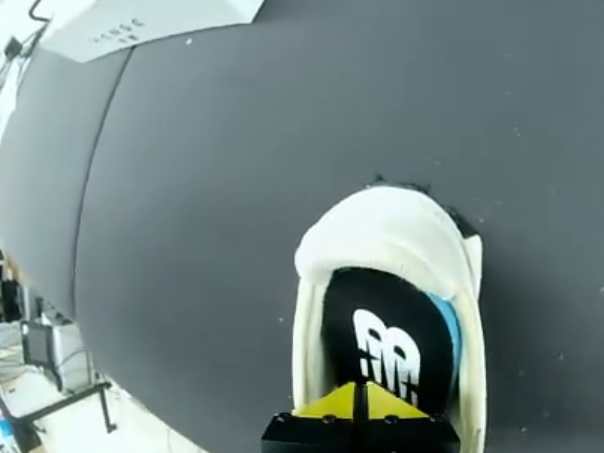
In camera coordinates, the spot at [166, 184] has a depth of 26.5 centimeters.
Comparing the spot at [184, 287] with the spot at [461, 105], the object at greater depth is the spot at [184, 287].
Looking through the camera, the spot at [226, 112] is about 24.5 centimeters away.
